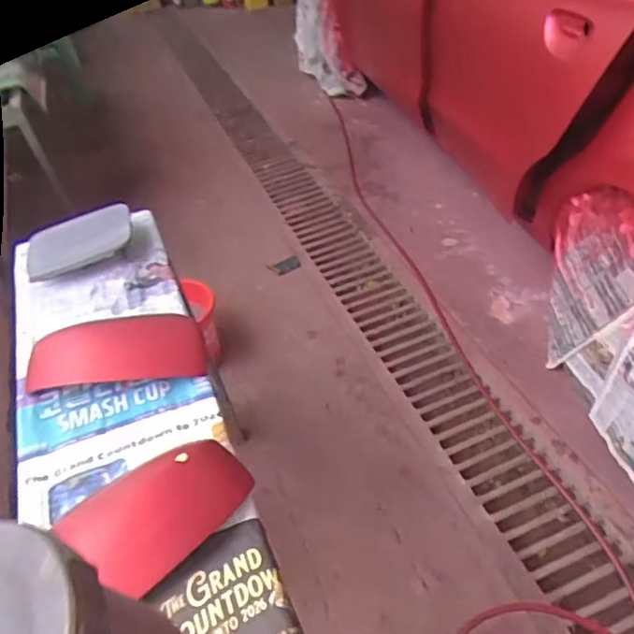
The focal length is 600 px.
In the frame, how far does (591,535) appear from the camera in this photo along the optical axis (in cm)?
133.3

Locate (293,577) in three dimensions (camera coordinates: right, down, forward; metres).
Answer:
(-0.052, 0.564, 1.297)

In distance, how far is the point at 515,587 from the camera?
1.279 meters

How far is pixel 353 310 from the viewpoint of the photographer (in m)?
2.023

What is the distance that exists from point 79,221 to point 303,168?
1.926m

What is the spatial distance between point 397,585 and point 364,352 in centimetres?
71.7

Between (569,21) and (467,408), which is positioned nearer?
(569,21)

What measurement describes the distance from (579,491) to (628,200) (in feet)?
2.209

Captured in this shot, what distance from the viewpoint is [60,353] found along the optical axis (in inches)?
31.29

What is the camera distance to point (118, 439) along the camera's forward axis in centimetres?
75.5

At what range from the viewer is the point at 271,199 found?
8.656ft

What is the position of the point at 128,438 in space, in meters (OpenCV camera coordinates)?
(-0.238, 0.153, 0.755)

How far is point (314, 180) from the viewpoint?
2.749 metres

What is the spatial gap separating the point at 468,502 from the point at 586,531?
0.852 feet

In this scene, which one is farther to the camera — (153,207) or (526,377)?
(153,207)

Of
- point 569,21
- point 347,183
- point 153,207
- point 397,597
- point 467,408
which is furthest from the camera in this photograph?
point 347,183

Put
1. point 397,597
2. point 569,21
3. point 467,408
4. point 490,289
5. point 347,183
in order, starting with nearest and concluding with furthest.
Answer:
1. point 397,597
2. point 569,21
3. point 467,408
4. point 490,289
5. point 347,183

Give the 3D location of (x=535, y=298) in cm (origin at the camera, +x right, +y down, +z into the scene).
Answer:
(70.6, -5.9, 193.5)

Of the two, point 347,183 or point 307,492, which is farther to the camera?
point 347,183

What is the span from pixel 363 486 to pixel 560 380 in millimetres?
641

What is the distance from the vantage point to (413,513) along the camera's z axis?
141.3cm

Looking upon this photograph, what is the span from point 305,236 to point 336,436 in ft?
3.381

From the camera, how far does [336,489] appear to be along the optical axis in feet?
4.909
